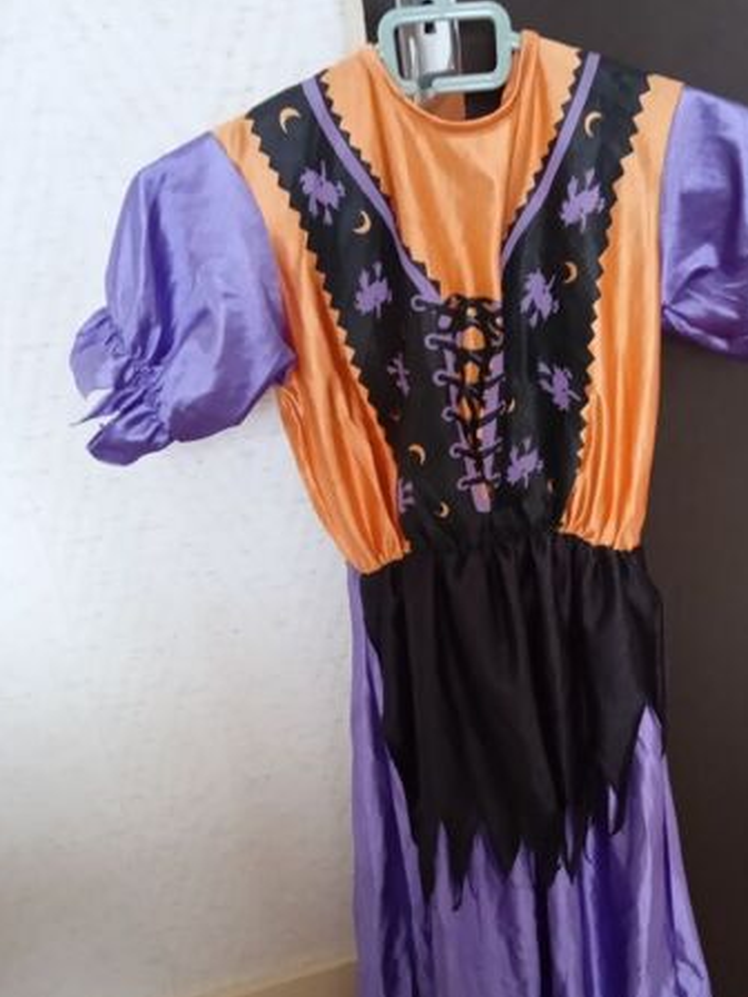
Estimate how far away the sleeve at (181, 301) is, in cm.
65.8
